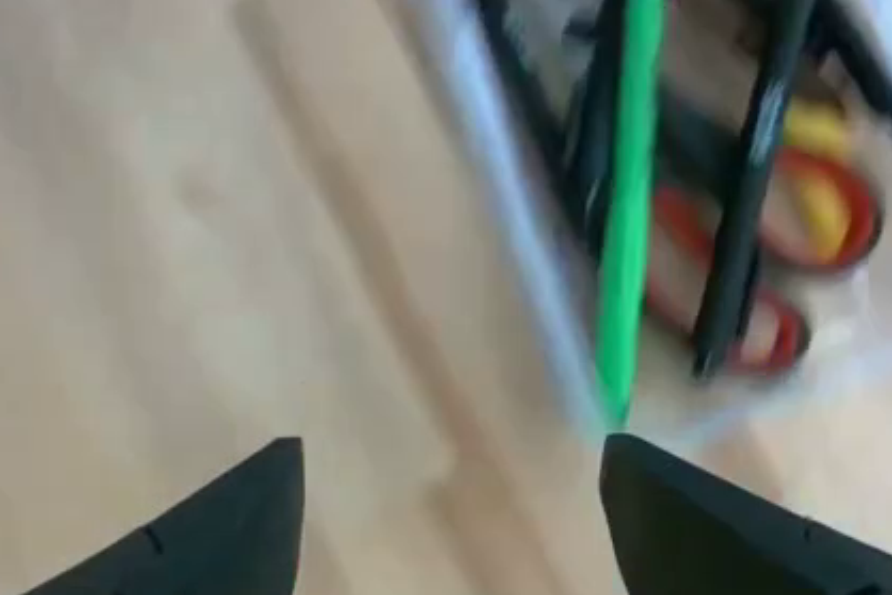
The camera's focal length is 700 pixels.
> Would moving right or moving left take the gripper toward the yellow stick at (818, 131)?
Right
> In the camera frame, which vertical direction should the end effector take to avoid the green marker at (639, 188): down or up?
Down
> Someone wants to drag the yellow stick at (818, 131) to the green marker at (639, 188). Do they drag it right or left in the picture?
Left
